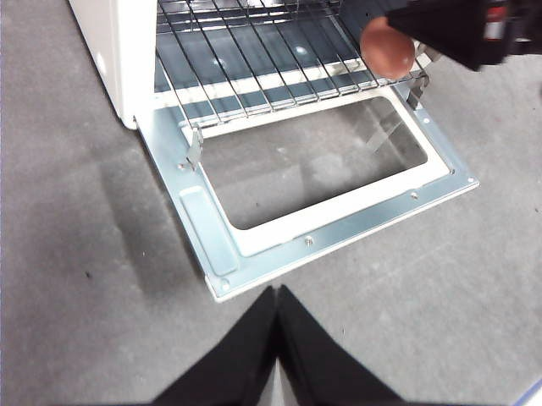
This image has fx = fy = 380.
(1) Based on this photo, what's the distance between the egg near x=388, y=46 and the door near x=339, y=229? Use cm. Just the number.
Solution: 15.6
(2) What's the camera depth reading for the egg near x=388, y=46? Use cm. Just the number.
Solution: 31.6
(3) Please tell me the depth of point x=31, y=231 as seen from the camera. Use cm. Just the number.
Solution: 28.5
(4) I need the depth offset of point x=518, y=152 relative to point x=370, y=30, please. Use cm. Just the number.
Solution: 18.3
